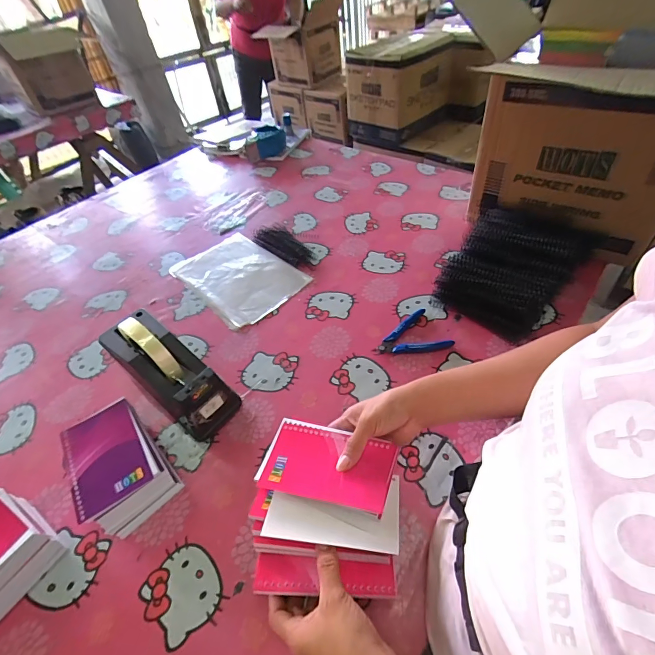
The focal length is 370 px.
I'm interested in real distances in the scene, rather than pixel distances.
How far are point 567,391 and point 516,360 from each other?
7.16 inches

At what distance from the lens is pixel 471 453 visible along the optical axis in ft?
1.504

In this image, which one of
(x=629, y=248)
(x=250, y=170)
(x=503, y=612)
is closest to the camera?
(x=503, y=612)

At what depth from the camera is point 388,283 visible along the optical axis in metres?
0.674

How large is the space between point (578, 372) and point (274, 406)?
1.287 ft

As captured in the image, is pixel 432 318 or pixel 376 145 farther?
pixel 376 145

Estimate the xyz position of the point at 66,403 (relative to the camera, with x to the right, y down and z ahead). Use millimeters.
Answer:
(-398, 116, 569)

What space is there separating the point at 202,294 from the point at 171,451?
310mm

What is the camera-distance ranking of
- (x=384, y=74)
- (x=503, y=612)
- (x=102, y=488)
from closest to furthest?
(x=503, y=612) → (x=102, y=488) → (x=384, y=74)

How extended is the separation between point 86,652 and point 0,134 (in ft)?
6.355

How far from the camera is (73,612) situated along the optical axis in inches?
15.45

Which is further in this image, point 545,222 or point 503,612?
point 545,222

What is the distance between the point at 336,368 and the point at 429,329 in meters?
0.167

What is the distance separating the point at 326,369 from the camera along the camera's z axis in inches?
22.09

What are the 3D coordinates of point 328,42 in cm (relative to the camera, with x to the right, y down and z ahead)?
(0.7, -154.4, 193.5)

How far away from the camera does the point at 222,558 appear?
1.347 ft

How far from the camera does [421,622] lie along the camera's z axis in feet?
1.173

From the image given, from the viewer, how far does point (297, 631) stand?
1.039 feet

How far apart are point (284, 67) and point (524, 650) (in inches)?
96.87

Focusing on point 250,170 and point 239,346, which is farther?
point 250,170

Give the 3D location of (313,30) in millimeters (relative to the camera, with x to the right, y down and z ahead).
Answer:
(-79, -1661, 2003)

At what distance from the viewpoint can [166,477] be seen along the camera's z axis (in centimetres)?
42.6

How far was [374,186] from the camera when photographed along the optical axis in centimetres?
92.2
